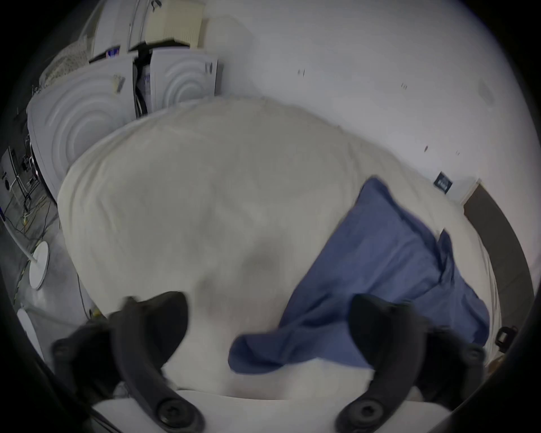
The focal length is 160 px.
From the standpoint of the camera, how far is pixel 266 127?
18.09 inches

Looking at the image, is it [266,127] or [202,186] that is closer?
[202,186]

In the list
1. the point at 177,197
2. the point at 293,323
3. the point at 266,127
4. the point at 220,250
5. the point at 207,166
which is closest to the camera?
the point at 293,323

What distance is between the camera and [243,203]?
0.774ft

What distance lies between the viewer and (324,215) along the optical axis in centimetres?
25.4

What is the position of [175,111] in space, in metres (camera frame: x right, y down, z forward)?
(-0.388, -0.430, 0.485)

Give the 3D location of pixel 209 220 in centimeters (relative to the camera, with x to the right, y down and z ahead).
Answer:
(-8.3, 0.4, 20.7)

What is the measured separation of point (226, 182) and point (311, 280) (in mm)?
198

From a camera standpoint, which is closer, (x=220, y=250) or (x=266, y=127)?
(x=220, y=250)

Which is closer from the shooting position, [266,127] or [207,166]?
[207,166]

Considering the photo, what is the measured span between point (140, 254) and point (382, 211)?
416 millimetres

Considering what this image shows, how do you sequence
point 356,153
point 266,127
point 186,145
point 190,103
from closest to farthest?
point 186,145, point 266,127, point 356,153, point 190,103

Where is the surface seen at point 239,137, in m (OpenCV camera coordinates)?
(-0.080, -0.203, 0.374)

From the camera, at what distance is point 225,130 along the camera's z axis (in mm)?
396

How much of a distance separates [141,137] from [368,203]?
60.7 centimetres

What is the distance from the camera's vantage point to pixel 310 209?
0.847 ft

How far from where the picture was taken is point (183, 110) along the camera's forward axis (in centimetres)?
50.2

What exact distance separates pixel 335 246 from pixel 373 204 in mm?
156

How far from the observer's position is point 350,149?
20.33 inches

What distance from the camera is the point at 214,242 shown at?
0.189 m

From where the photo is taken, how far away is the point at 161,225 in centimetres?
18.6

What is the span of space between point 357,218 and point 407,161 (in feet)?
3.479

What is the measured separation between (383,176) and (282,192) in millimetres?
401
